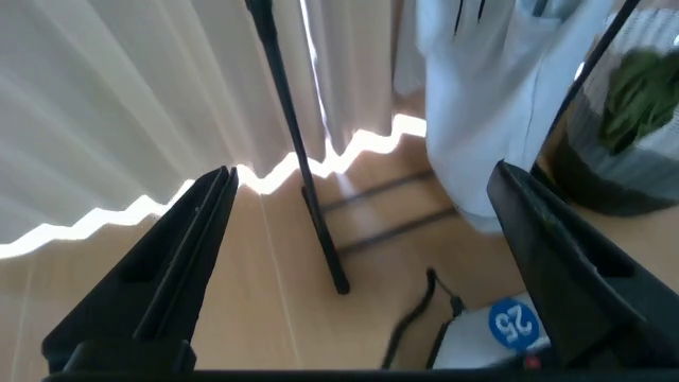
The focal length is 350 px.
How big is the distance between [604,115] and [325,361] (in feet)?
3.134

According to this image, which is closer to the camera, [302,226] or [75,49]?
[75,49]

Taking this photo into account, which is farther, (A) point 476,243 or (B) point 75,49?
(A) point 476,243

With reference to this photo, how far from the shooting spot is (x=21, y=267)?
107.7 centimetres

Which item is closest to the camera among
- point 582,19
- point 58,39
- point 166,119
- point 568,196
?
point 582,19

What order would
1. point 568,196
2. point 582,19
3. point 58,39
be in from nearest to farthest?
point 582,19, point 58,39, point 568,196

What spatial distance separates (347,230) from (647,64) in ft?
2.706

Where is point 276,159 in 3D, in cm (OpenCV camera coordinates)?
(-18.9, -9.6, 107.5)

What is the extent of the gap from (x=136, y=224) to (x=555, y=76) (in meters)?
1.188

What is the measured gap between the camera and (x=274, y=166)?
43.31 inches

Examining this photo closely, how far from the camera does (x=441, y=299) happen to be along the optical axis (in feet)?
3.302

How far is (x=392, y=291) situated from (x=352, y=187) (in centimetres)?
36.2

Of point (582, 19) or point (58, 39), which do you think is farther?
point (58, 39)

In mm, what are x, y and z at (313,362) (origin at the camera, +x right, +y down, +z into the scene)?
(-67, 490, 975)

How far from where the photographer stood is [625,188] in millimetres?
940

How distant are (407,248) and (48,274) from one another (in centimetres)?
112.7

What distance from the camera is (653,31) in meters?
0.761

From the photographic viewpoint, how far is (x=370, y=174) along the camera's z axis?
3.907 feet

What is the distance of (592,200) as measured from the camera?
3.437 ft

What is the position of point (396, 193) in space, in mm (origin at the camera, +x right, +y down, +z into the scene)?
(198, 11, 1157)

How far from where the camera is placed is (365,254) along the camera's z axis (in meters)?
1.081

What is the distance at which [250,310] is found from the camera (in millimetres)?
1042

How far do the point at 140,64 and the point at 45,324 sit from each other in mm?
864
